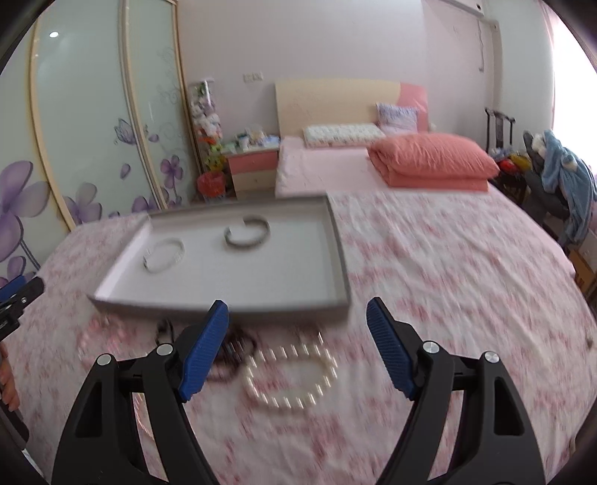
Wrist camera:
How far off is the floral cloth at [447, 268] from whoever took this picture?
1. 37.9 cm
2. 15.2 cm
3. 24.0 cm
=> 3
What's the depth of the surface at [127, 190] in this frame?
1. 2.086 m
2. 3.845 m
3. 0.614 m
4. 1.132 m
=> 4
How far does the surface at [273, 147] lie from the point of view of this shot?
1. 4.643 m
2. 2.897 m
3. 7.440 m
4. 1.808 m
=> 4
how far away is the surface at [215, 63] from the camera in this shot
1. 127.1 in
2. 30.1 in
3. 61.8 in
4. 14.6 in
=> 3
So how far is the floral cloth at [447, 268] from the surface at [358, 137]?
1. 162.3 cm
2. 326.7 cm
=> 1
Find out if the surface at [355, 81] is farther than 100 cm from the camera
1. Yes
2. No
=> 1
